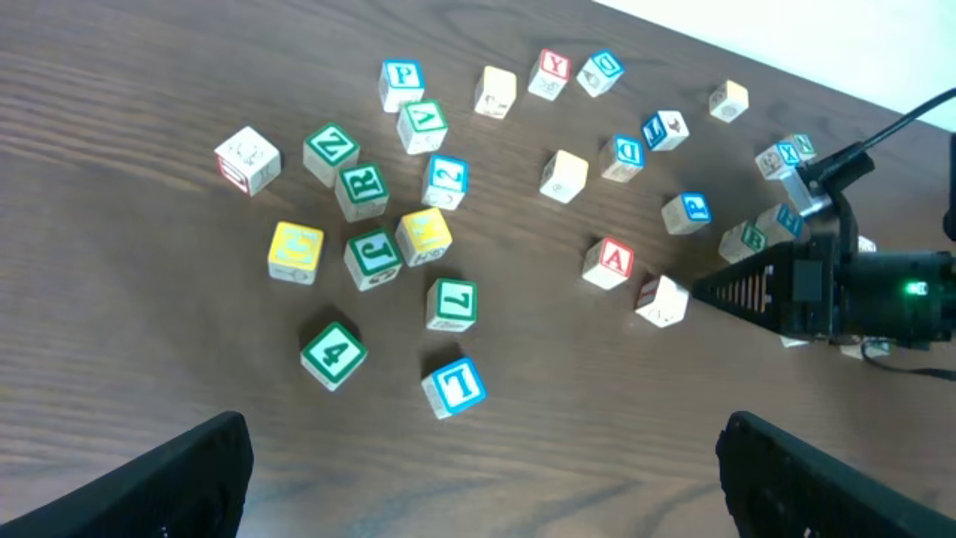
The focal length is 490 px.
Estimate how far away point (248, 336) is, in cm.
32.2
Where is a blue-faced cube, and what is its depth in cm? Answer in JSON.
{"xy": [445, 172], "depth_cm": 38.2}
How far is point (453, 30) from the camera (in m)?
0.484
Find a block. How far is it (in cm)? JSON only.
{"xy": [247, 156], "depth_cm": 33.3}
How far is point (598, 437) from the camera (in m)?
0.379
